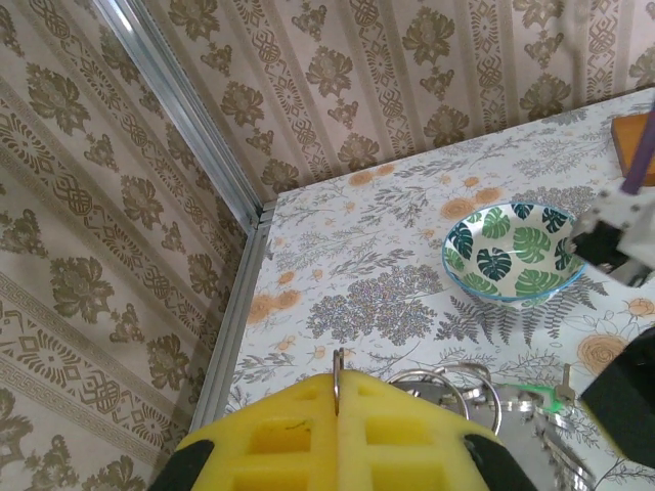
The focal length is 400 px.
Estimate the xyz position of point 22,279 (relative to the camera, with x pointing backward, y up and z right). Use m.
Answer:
(-0.328, -0.028, -0.257)

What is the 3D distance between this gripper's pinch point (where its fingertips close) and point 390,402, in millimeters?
22

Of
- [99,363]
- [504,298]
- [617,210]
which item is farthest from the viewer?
[99,363]

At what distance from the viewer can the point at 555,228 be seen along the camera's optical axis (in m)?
0.373

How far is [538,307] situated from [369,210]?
26.6 cm

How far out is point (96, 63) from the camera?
463 millimetres

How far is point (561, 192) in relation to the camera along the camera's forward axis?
460mm

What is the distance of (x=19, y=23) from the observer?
0.381 m

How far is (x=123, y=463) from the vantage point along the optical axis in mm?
377

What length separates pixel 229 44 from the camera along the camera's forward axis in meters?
0.549

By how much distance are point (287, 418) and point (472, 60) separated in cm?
59.0

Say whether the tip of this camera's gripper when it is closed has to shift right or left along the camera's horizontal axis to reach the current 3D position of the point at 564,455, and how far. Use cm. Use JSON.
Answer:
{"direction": "right", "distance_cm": 16.2}

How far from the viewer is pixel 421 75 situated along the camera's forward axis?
1.849 ft

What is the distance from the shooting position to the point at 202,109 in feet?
1.975

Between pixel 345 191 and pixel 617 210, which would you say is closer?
pixel 617 210

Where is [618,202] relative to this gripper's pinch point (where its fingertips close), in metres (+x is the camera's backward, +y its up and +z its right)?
(-0.113, 0.057, 0.149)

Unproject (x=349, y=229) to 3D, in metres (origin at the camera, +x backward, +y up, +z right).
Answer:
(-0.551, 0.023, 0.025)

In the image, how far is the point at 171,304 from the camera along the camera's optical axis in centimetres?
49.3

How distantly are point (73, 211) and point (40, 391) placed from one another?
0.168m

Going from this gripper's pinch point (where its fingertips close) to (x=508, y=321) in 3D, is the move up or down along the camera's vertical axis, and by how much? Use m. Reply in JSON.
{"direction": "down", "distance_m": 0.036}

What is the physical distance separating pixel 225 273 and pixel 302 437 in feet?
1.885

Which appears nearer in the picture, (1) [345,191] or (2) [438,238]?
(2) [438,238]

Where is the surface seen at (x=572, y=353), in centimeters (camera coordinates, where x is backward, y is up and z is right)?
(-32.7, -8.9, 20.0)

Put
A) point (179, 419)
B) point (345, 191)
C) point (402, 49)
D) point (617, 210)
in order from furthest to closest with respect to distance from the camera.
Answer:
point (345, 191) → point (402, 49) → point (179, 419) → point (617, 210)

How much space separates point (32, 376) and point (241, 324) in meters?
0.233

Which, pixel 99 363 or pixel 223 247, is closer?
pixel 99 363

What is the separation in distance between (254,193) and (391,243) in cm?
31.2
